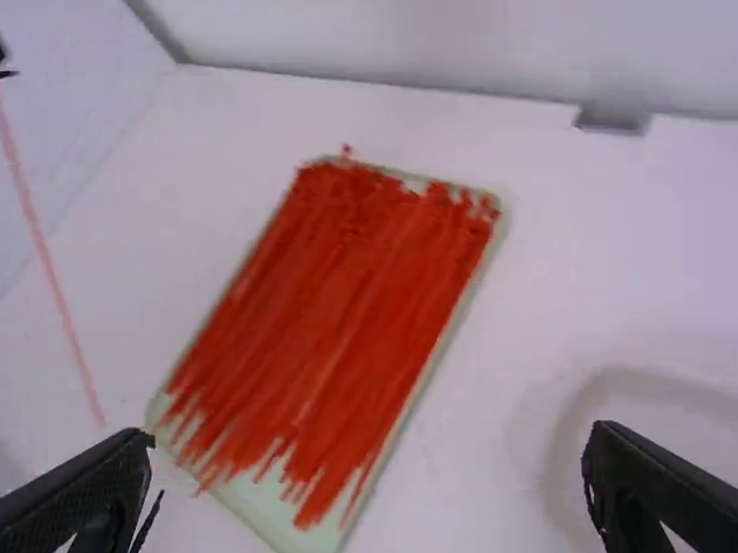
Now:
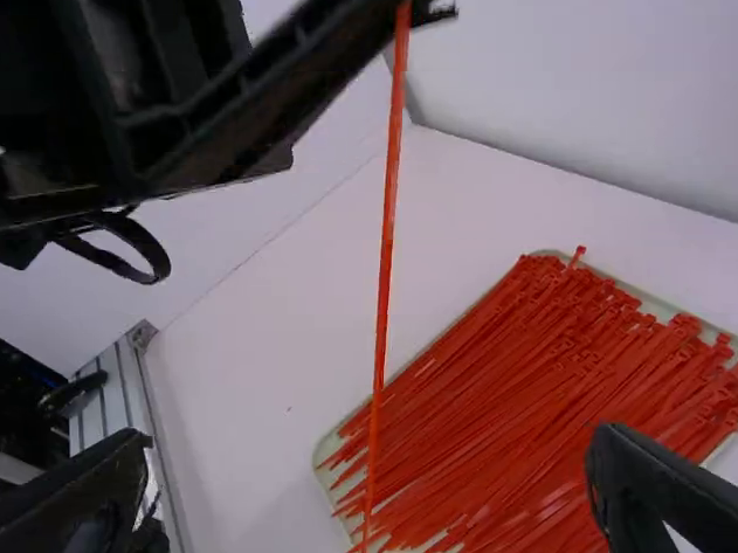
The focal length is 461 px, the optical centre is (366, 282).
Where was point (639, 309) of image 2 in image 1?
[400, 188]
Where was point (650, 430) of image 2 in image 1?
[423, 286]
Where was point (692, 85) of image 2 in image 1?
out of view
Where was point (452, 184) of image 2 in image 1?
[227, 117]
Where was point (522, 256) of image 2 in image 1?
[298, 169]
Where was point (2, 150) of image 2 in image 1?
moved
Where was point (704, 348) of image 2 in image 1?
[451, 206]
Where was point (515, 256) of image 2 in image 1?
[293, 170]
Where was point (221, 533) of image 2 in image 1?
hidden
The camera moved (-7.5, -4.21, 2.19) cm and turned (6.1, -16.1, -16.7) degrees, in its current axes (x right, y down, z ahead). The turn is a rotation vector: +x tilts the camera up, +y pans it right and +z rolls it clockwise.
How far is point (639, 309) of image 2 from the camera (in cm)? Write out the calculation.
Same point in image 1: (400, 188)
Lens distortion: small
Without the rotation = (400, 188) rotated by (-6.1, 16.1, 16.7) degrees = (554, 267)
Shift in x = 554 - 639 = -85 px
Pixels from centre = 554 - 366 = 188 px
Depth = (focal length * move right - pixels from centre * move ahead) / shift = (461 * (-7.5) - 188 * 2.19) / (-85) = (-3457.5 - 411.72) / (-85) = -3869.22 / (-85) = 45.5 cm
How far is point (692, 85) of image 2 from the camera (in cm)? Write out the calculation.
Same point in image 1: out of view, so can't triangulate
Depth by eye ≈ 44.9 cm
